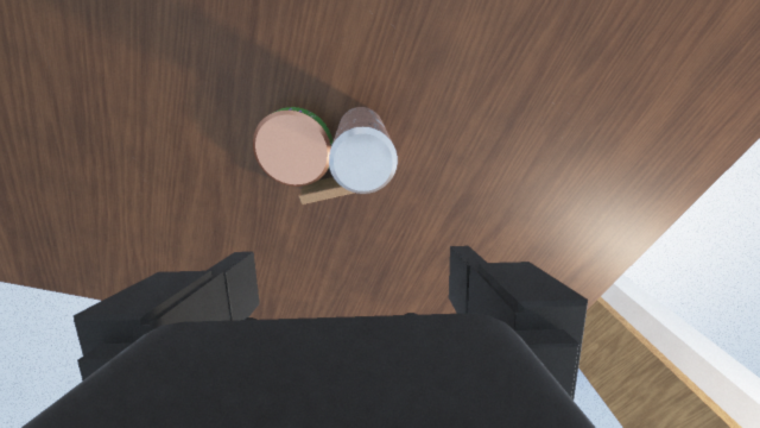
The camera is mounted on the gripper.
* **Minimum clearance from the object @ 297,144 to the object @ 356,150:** 9 mm
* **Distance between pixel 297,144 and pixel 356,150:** 120 mm
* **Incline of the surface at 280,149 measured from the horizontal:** 0°
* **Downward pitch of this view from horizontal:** 62°
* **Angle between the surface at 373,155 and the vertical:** 90°
